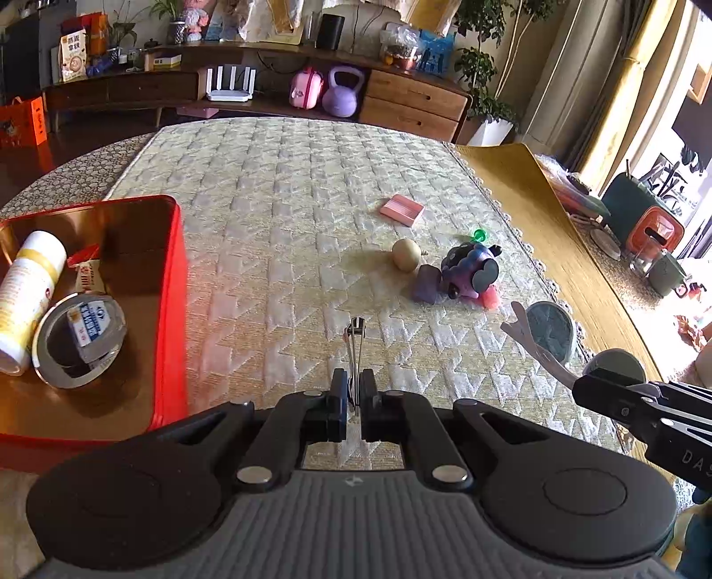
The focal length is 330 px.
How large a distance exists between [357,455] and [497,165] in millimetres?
601

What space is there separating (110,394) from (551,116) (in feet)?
6.477

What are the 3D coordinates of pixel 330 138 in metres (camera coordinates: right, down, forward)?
(-0.033, -0.248, 0.483)

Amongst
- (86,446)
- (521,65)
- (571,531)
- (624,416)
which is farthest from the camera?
(521,65)

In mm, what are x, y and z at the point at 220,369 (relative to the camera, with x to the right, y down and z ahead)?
(-86, 47, 202)

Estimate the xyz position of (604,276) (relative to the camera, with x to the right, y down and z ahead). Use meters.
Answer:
(0.406, -0.033, 0.425)

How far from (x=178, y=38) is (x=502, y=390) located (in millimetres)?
1990

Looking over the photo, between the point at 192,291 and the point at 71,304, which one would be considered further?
the point at 192,291

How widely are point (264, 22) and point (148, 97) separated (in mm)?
719

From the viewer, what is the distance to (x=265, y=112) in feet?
4.758

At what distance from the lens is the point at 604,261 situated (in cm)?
47.5

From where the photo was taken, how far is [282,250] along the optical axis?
0.290 metres

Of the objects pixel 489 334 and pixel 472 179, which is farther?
pixel 472 179

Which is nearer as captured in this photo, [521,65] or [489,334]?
[489,334]

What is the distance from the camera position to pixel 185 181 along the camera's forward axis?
0.332m

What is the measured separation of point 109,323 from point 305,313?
0.141 m

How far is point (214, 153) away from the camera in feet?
1.267

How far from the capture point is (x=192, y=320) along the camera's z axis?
0.220 m

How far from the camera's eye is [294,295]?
0.259m

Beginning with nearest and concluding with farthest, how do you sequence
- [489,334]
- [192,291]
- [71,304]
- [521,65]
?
[71,304]
[192,291]
[489,334]
[521,65]

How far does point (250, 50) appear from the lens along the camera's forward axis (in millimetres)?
1255

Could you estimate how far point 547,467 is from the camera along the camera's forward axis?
0.175 ft

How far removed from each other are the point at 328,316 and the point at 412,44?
5.415 ft
